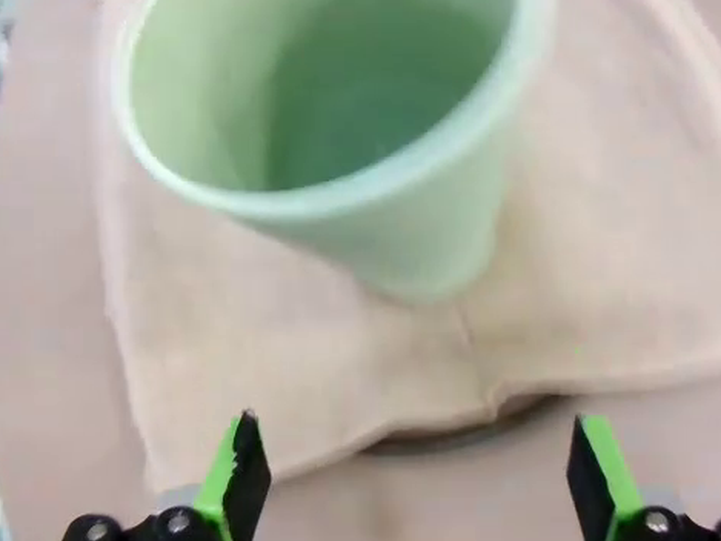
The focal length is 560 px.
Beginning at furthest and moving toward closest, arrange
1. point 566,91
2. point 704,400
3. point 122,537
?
point 566,91 > point 704,400 > point 122,537

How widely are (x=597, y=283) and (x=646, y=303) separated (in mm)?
23

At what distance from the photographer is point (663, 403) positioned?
0.697 feet

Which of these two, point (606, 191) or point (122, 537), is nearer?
point (122, 537)

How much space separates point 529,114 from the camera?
0.811ft

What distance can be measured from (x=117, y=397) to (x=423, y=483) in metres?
0.170

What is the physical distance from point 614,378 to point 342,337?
11.7 centimetres

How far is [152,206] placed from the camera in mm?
278

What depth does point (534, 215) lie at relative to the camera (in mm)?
237

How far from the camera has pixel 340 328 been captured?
0.813 feet

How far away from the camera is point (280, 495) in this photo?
0.813ft

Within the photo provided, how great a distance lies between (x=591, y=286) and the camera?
220 mm

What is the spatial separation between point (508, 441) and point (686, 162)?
0.147m

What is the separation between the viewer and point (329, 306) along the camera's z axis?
25.2 cm

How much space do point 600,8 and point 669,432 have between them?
209mm

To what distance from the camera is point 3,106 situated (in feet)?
1.216

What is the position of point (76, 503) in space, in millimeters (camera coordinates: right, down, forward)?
(-167, 133, 276)

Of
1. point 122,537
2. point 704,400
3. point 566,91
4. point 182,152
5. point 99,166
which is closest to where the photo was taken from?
point 122,537

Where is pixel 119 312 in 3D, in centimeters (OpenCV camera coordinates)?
(-13.3, 2.3, 28.9)

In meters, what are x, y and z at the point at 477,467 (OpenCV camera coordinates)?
(0.050, 0.086, 0.228)

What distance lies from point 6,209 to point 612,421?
0.394 m

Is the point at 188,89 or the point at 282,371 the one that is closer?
the point at 188,89

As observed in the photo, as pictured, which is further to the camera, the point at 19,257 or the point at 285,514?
the point at 19,257
